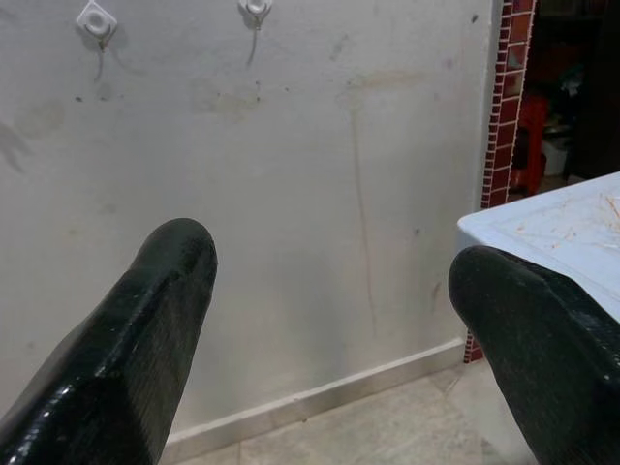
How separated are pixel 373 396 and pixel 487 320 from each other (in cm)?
103.6

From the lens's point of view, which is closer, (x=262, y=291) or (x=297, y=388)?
(x=262, y=291)

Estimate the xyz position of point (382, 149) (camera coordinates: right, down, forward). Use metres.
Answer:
(0.152, -0.166, 0.799)

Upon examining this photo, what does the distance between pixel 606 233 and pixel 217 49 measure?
0.587 meters

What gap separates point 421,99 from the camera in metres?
0.782

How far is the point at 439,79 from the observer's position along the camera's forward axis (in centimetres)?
76.0

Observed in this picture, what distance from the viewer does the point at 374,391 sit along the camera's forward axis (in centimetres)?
104.1

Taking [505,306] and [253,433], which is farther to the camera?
[253,433]

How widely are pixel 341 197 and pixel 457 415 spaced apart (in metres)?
0.622

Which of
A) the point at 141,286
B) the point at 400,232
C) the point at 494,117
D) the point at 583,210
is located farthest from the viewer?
the point at 400,232

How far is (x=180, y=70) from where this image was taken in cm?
62.4

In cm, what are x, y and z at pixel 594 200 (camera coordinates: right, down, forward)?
(31.2, -3.3, 41.8)

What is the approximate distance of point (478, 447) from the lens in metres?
0.876

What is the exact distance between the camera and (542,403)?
0.233 feet

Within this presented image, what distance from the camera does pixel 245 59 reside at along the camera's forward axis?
2.133 ft

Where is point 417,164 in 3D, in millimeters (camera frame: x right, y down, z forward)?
(233, -142, 832)

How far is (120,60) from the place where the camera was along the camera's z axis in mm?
592

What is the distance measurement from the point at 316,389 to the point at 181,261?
985mm

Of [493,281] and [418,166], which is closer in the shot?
[493,281]

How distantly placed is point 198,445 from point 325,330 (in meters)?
0.403

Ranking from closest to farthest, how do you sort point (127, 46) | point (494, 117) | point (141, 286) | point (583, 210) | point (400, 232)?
1. point (141, 286)
2. point (583, 210)
3. point (127, 46)
4. point (494, 117)
5. point (400, 232)

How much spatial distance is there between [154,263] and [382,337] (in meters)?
0.979

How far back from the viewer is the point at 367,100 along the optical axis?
2.468 ft
